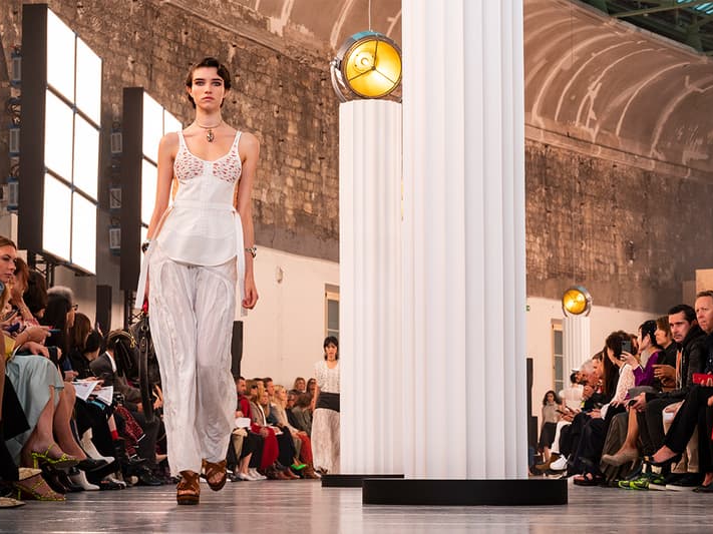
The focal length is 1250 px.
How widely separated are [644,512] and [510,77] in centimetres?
162

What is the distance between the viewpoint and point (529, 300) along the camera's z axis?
2295 centimetres

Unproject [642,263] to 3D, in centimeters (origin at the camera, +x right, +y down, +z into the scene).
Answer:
(584, -6, 2555)

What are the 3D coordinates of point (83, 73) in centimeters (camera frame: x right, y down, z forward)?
(-270, -192, 1243)

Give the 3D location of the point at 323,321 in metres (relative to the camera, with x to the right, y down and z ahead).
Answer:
(-0.49, 0.80, 18.44)

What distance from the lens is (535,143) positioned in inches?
937

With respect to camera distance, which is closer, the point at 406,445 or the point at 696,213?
the point at 406,445

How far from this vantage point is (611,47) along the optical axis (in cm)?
2380

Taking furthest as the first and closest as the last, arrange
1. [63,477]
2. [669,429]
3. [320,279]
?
[320,279]
[669,429]
[63,477]

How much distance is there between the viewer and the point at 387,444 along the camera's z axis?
7627mm

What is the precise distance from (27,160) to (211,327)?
23.1ft

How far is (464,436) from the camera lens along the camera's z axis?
4289 millimetres

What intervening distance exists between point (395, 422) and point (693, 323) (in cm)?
200

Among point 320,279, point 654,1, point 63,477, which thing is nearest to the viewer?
point 63,477

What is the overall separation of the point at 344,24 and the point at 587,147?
7.39 metres

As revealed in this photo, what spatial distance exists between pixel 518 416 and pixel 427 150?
3.26ft

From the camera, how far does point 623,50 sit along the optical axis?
24044mm

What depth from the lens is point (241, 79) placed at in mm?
17470

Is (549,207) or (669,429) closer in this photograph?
(669,429)

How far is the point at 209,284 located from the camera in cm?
463

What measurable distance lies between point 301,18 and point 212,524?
16.0 meters

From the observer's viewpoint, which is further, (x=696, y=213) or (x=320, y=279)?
(x=696, y=213)

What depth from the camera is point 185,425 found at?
4.49m
